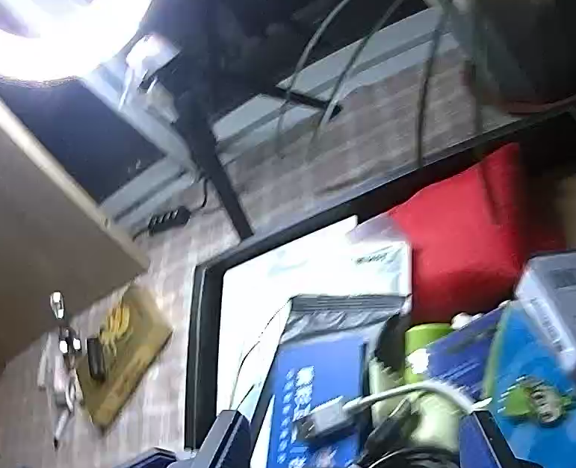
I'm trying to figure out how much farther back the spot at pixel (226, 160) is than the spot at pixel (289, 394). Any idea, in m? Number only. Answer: 0.318
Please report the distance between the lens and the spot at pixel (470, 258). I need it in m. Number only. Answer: 0.236
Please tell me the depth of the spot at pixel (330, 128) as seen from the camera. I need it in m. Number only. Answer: 0.461
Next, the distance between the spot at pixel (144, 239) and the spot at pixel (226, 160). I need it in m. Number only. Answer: 0.145
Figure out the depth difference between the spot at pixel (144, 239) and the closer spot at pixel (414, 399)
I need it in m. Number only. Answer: 0.388
